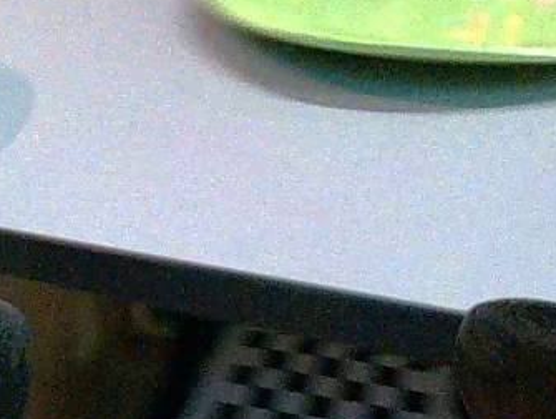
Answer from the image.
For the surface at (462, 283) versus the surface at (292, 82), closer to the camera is the surface at (462, 283).
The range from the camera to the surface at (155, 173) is 21.1 cm.
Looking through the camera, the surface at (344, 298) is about 16.8 cm away.
